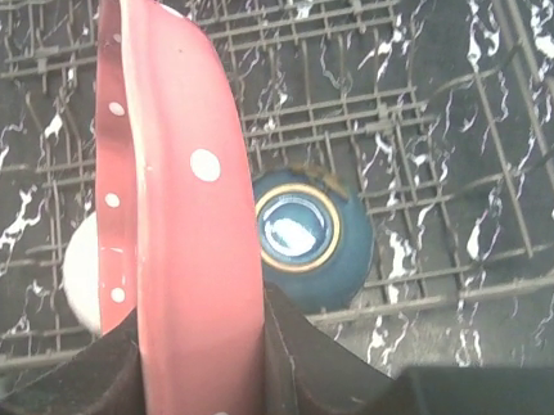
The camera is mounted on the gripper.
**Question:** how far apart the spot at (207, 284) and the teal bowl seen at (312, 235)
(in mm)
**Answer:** 270 mm

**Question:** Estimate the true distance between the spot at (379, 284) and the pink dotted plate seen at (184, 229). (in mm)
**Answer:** 356 mm

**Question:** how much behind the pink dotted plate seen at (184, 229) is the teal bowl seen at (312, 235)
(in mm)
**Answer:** 268 mm

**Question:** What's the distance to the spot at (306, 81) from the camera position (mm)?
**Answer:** 490 mm

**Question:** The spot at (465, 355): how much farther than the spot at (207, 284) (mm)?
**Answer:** 325 mm

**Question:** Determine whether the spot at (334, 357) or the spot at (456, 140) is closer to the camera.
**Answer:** the spot at (334, 357)

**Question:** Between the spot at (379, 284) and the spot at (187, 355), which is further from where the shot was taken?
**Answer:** the spot at (379, 284)

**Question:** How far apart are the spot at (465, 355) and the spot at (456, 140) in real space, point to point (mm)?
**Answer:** 173 mm

